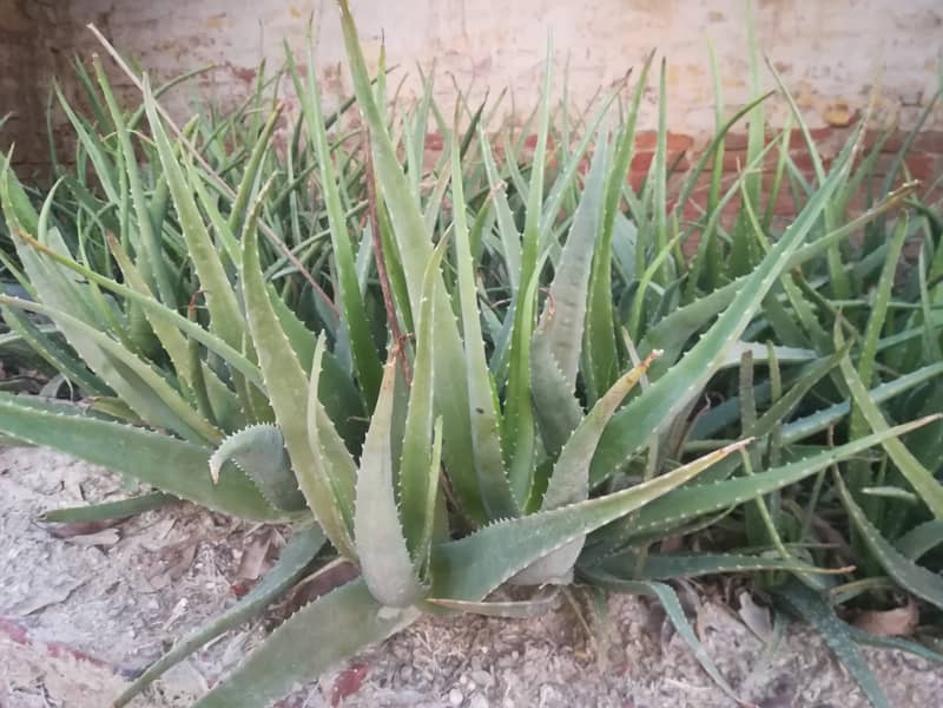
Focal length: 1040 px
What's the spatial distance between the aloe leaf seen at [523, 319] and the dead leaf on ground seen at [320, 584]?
The dead leaf on ground seen at [320, 584] lies at a distance from the aloe leaf seen at [523, 319] of about 375 mm.
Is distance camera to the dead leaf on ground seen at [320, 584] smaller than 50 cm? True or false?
False
